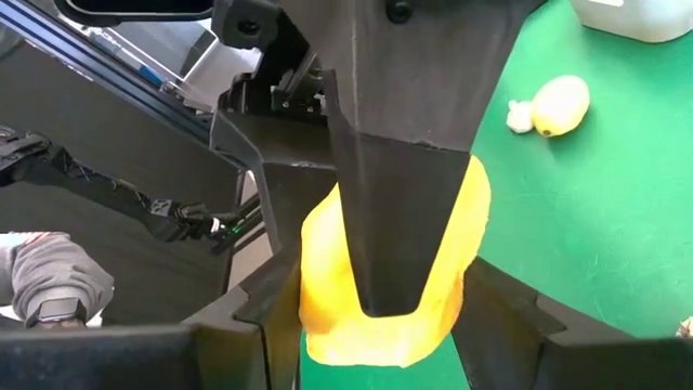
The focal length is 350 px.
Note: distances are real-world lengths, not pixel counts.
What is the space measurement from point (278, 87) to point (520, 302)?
0.114m

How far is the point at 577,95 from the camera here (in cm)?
34.1

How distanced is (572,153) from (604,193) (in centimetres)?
5.6

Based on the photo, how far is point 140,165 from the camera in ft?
8.553

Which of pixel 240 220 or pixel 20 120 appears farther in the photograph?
pixel 20 120

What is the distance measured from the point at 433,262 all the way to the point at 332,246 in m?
0.023

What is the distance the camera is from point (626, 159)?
31.5 cm

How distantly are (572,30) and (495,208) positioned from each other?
0.245 metres

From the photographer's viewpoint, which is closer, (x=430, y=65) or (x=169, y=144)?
(x=430, y=65)

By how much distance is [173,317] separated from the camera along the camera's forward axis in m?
2.138

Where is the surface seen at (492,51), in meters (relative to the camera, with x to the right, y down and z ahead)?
(0.027, -0.027, 0.064)

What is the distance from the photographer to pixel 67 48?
46.2 cm

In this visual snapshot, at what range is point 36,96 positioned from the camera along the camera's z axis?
2335mm

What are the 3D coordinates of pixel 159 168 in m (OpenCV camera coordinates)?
(-1.464, -0.225, 2.723)

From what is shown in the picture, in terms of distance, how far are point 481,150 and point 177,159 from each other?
115.97 inches

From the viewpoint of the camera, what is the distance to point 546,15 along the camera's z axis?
1.519ft

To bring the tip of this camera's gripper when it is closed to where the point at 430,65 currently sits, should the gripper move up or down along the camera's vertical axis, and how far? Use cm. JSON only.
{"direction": "up", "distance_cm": 4.3}

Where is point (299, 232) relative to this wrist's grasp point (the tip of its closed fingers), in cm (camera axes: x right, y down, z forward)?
(-2.7, -0.6, 1.5)

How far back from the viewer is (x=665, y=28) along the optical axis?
0.327 m

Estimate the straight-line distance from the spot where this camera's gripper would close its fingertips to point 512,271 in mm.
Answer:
278

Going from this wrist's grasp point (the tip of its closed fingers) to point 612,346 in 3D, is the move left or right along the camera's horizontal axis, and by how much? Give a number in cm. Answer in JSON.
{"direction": "right", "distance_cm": 2.4}

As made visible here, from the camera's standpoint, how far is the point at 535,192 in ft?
1.181

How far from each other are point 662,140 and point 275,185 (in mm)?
352

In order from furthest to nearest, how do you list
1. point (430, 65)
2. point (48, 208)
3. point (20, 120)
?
1. point (20, 120)
2. point (48, 208)
3. point (430, 65)

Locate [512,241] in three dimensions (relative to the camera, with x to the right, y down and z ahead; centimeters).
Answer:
(16.7, 4.4, 35.2)

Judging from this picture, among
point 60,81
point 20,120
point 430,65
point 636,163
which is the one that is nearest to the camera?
point 430,65

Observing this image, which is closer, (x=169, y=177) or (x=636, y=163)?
(x=636, y=163)
